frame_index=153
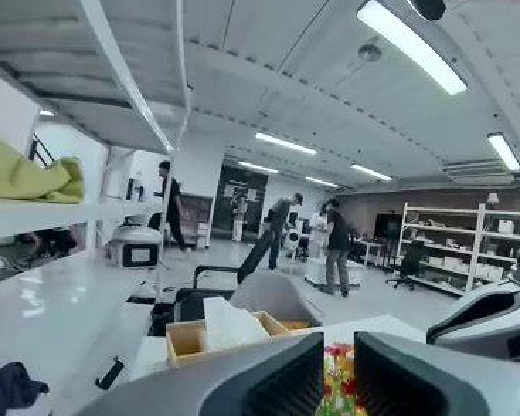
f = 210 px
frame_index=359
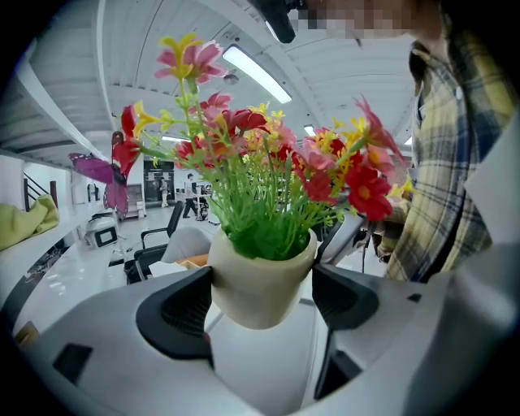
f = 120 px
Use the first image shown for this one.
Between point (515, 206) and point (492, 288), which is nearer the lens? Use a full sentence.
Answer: Looking at point (492, 288) and point (515, 206), the camera sits closer to point (492, 288).
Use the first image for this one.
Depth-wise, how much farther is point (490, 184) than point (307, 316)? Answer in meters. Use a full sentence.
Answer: Along the viewing axis, point (490, 184) lies beyond point (307, 316) by 1.57 m.
